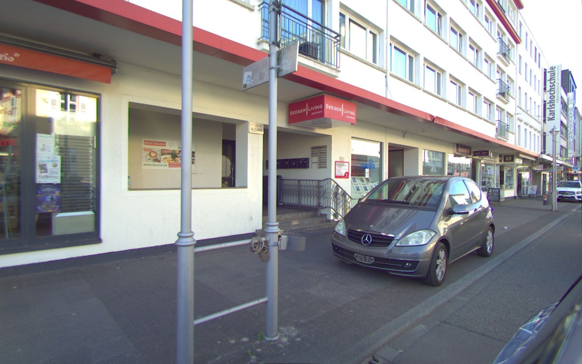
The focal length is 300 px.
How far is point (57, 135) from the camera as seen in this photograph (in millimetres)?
4759

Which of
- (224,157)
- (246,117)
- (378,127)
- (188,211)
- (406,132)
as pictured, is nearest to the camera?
(188,211)

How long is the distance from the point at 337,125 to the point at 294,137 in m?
1.71

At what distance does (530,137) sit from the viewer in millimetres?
28881

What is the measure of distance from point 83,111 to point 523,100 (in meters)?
33.5

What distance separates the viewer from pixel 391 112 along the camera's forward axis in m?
9.14

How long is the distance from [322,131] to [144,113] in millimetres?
4742

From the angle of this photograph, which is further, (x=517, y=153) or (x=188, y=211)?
(x=517, y=153)

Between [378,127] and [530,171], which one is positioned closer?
[378,127]

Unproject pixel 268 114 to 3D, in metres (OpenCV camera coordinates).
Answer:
(-0.46, -1.51, 7.38)

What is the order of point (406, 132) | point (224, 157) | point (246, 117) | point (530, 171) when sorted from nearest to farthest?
point (246, 117) → point (224, 157) → point (406, 132) → point (530, 171)

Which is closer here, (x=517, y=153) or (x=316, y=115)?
(x=316, y=115)

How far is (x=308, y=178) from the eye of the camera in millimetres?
9357

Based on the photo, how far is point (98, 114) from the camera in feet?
16.5

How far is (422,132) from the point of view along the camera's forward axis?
12.9m

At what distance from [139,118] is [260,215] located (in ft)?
12.2

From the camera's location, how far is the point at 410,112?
9082 mm

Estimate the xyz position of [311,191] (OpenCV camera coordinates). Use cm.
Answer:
(77, 40, 945)

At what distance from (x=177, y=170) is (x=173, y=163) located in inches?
7.4

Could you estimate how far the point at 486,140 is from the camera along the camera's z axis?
15.6 meters

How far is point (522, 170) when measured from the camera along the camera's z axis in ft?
99.8

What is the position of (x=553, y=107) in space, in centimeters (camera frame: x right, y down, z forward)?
(3063, -786, 3459)

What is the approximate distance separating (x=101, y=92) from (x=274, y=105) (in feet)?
12.5
